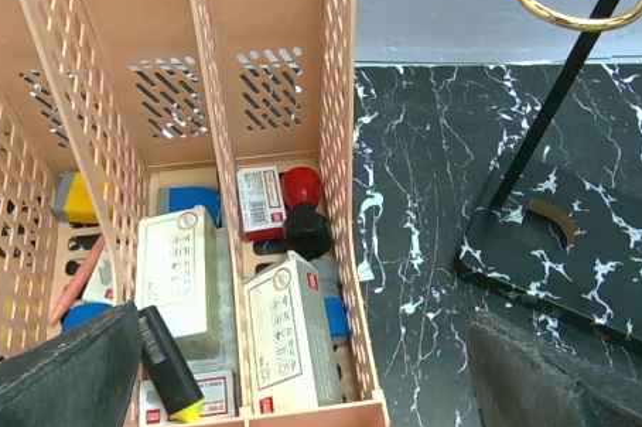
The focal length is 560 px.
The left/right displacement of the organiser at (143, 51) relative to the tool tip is 118 millimeters to the left.
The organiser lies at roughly 396 millimeters from the camera.
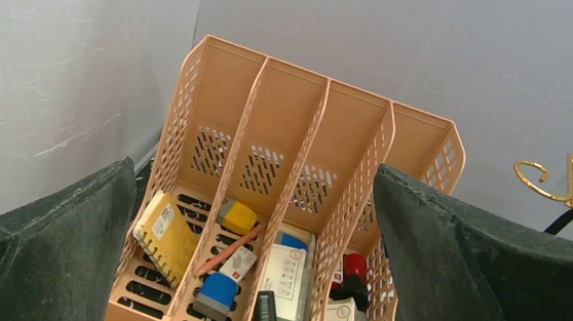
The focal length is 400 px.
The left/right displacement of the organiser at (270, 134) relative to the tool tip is 18 millimeters to the right.
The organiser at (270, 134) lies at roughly 553 millimeters from the camera.
